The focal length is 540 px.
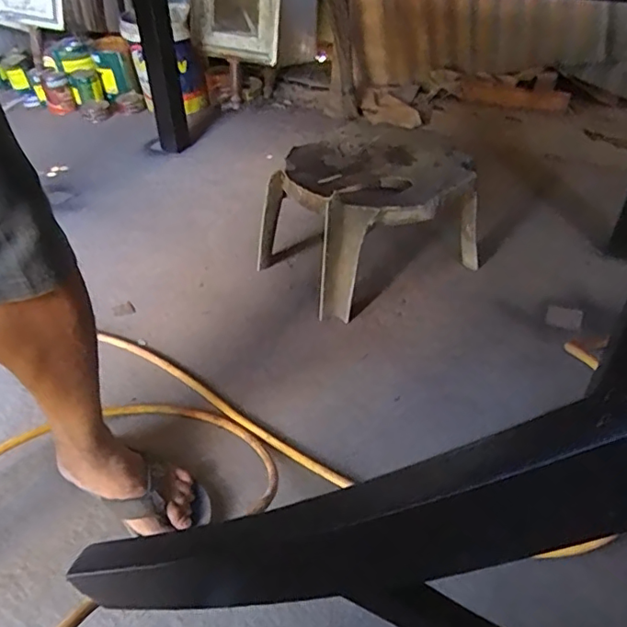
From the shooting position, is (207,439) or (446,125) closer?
(207,439)

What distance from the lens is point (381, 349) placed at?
1053 millimetres

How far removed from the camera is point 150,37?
1575mm

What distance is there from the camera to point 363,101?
193.5 cm

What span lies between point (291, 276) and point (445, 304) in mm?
350

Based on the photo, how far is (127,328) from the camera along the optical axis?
3.631 feet

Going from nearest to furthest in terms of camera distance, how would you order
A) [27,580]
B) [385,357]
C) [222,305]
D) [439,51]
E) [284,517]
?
[284,517]
[27,580]
[385,357]
[222,305]
[439,51]

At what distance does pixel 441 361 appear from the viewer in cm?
102.6

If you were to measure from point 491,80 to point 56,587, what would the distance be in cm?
183.1

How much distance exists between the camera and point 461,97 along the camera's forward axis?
180.8cm

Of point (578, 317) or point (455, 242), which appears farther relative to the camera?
point (455, 242)

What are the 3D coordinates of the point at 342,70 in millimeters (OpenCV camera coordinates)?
(108, -909, 2008)

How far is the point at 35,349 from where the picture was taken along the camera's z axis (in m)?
0.609

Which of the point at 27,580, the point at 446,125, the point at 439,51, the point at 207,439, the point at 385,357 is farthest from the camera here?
the point at 439,51

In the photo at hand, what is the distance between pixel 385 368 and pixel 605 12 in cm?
153.7

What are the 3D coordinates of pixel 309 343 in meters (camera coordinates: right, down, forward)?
(-0.008, 0.060, 1.077)

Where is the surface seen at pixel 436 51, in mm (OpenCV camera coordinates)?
(441, -940, 1931)

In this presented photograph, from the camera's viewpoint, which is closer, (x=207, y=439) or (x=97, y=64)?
(x=207, y=439)

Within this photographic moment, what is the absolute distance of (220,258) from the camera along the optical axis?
51.67 inches

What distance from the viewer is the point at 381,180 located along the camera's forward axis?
44.99 inches

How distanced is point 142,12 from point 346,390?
1261mm

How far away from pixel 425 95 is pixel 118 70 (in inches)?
45.49

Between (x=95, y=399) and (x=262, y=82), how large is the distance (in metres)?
1.758
